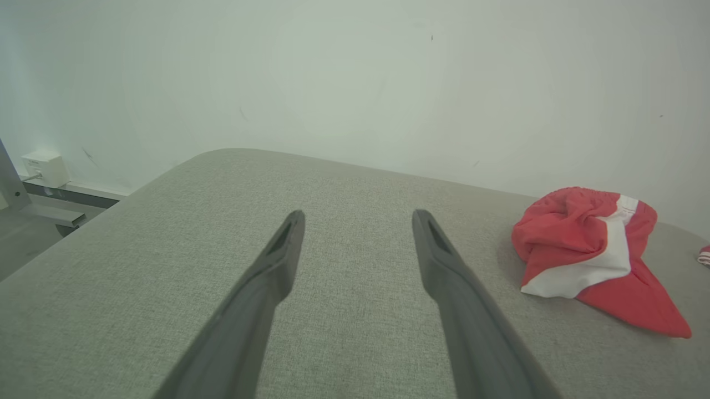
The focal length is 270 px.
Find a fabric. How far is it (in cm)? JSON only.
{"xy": [583, 230], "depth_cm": 23.3}
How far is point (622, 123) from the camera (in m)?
0.59
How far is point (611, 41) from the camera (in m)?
0.52
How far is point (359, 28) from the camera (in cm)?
54.6
